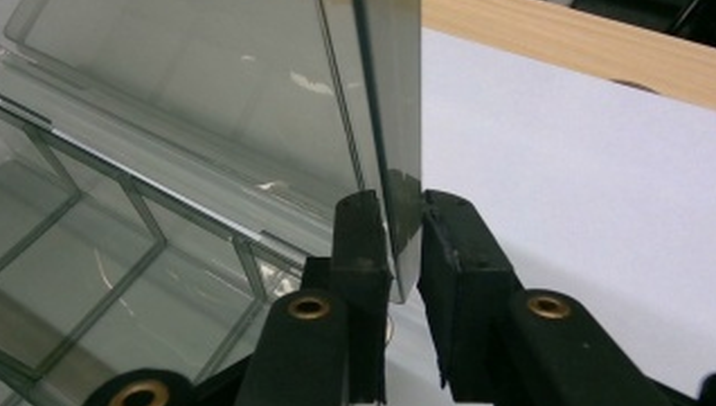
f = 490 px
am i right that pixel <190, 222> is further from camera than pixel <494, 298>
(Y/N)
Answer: Y
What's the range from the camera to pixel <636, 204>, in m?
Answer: 0.202 m
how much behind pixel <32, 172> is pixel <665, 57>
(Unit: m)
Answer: 0.084 m
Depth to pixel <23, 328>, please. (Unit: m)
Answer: 0.172 m
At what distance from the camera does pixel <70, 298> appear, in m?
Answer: 0.179 m
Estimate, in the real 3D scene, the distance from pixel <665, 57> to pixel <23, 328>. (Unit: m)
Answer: 0.358 m
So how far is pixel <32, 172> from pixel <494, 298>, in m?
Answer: 0.217 m
